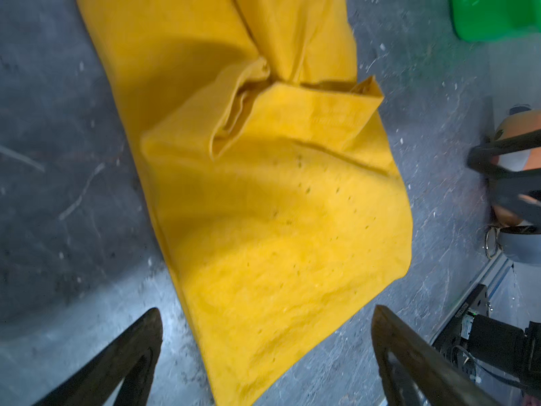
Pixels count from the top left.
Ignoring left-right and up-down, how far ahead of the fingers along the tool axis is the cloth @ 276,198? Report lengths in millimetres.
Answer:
74
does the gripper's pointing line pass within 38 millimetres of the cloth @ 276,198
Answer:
yep
